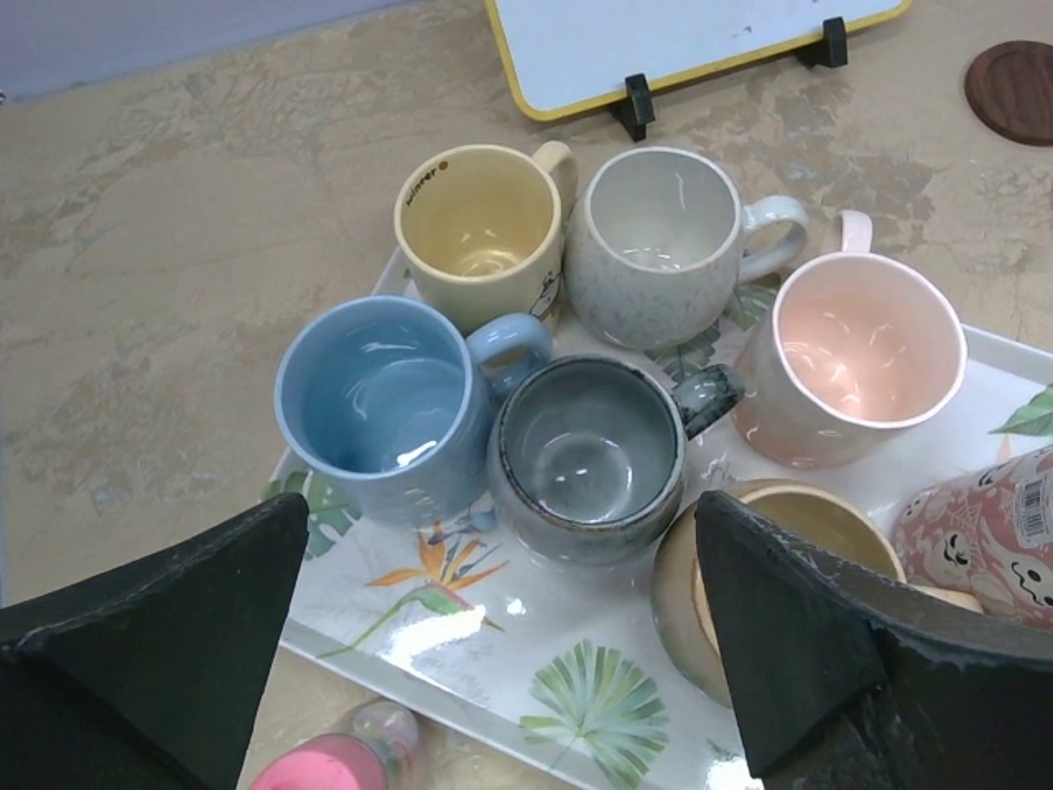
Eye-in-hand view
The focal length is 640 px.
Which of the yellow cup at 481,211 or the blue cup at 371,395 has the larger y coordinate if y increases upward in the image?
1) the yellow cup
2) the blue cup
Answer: 1
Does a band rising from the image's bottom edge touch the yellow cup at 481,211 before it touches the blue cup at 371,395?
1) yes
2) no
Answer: 2
